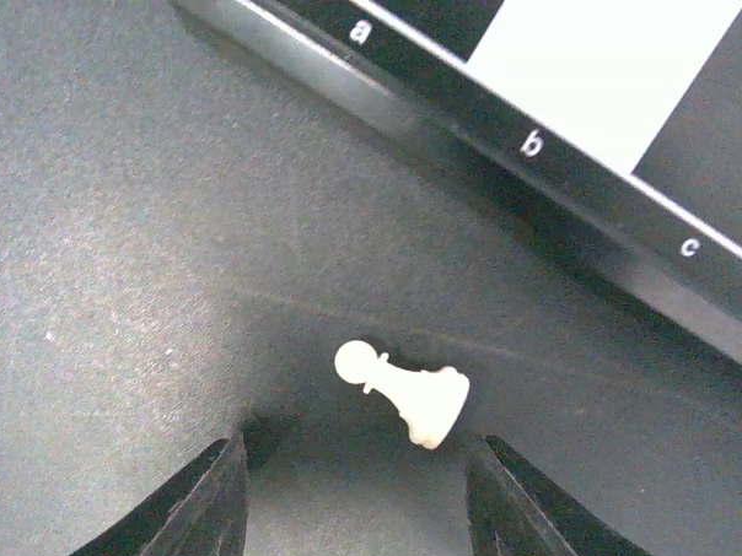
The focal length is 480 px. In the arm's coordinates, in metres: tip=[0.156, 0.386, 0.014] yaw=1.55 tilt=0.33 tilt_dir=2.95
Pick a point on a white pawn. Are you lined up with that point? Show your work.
White pawn: pixel (404, 395)
Going straight down, the gripper lands at: (357, 458)
Error right in the image: about 0.010 m
Error up in the image: about 0.013 m
Image right, in the arm's axes = (cos(yaw), sin(yaw)) = (cos(1.55), sin(1.55)) = (0.021, 1.000)
Image up, in the arm's axes = (-sin(yaw), cos(yaw)) = (-1.000, 0.021)
Move = error right * image right + error up * image up = 0.010 * (0.021, 1.000) + 0.013 * (-1.000, 0.021) = (-0.013, 0.010) m
Target = tip + move = (0.156, 0.386) + (-0.013, 0.010) = (0.143, 0.396) m
Length of the move = sqrt((-0.013)^2 + 0.010^2) = 0.016 m
Lined up (within 0.02 m)? 0.016 < 0.02, so yes
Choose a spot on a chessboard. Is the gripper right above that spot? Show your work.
Chessboard: pixel (546, 184)
Going straight down, the gripper lands at: (357, 458)
Error right in the image: about 0.029 m
Error up in the image: about 0.053 m
Image right, in the arm's axes = (cos(yaw), sin(yaw)) = (cos(1.55), sin(1.55)) = (0.021, 1.000)
Image up, in the arm's axes = (-sin(yaw), cos(yaw)) = (-1.000, 0.021)
Move = error right * image right + error up * image up = 0.029 * (0.021, 1.000) + 0.053 * (-1.000, 0.021) = (-0.052, 0.030) m
Target = tip + move = (0.156, 0.386) + (-0.052, 0.030) = (0.104, 0.416) m
Length of the move = sqrt((-0.052)^2 + 0.030^2) = 0.060 m
Lined up (within 0.02 m)? 0.060 >= 0.02, so no
